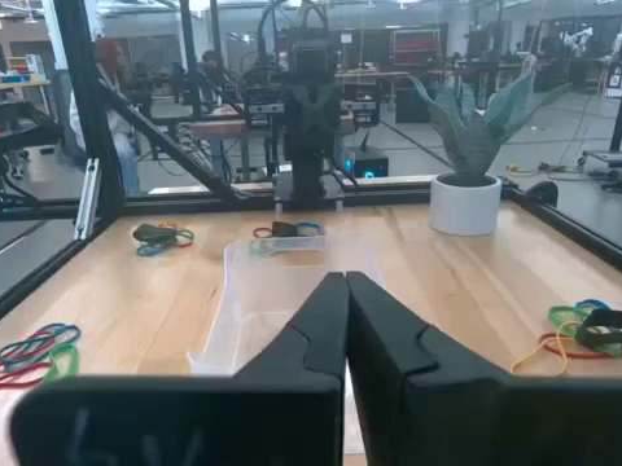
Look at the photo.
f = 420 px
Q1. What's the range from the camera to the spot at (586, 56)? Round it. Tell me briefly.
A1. 342 cm.

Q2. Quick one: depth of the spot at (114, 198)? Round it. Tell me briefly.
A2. Depth: 75 cm.

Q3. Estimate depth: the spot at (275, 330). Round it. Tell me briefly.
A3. Depth: 41 cm.

